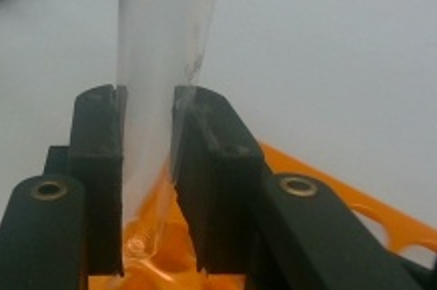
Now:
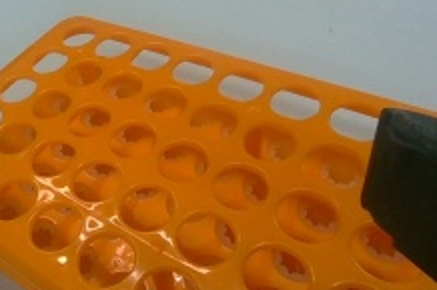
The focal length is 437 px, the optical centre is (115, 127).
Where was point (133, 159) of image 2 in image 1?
out of view
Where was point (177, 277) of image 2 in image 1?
out of view
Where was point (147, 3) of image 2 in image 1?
[265, 85]
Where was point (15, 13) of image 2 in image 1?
[98, 67]
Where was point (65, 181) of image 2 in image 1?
out of view
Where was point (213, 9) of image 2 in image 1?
[352, 110]
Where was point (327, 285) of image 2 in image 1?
out of view
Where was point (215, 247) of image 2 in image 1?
out of view
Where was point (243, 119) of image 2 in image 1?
out of view
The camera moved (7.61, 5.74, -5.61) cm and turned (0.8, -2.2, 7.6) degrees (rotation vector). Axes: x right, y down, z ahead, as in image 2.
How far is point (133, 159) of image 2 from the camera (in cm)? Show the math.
In image 1: out of view, so can't triangulate
Depth by eye ≈ 16.2 cm
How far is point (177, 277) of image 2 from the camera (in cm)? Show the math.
In image 1: out of view, so can't triangulate
Depth by eye ≈ 13.2 cm
